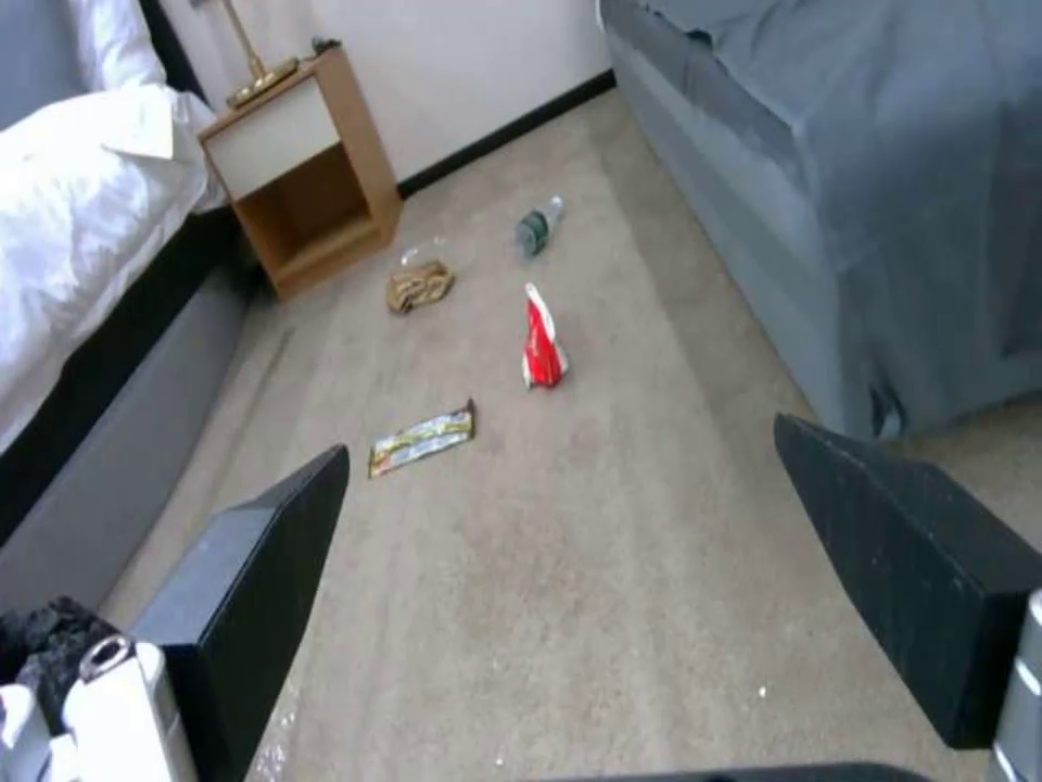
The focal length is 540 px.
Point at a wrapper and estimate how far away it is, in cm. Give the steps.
Location: (422, 438)
Endpoints: (369, 463), (474, 418)
Span in the image = sqrt((474 - 369)**2 + (463 - 418)**2) = 114 px
Actual span ~ 20.2 cm
Depth = focal length * actual span / span in the image = 540 * 20.2 / 114 = 95.7 cm
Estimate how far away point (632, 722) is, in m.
0.512
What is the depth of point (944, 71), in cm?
40.9
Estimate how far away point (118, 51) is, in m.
1.537
